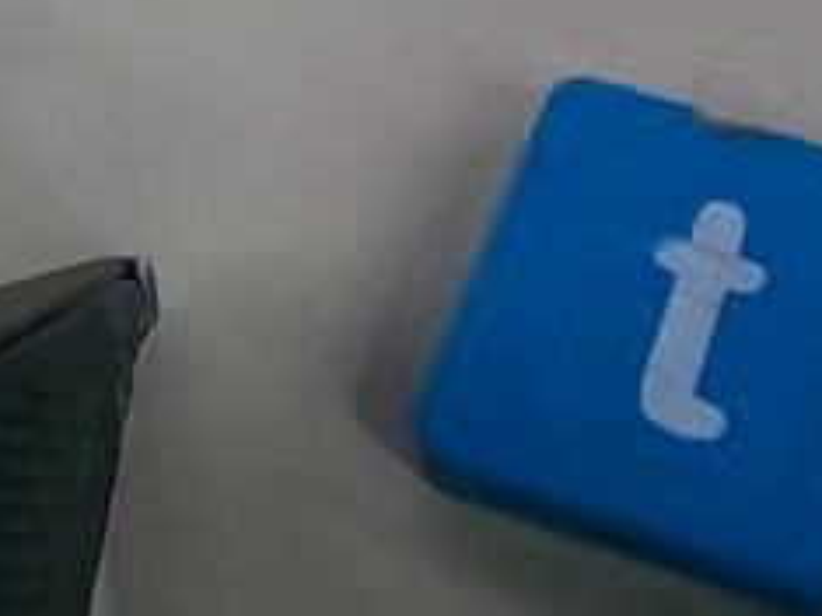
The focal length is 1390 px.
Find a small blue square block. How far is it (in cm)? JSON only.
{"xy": [687, 355], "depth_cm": 10.1}
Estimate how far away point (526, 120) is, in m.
0.13
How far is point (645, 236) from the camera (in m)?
0.10
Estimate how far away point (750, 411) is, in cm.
9.9
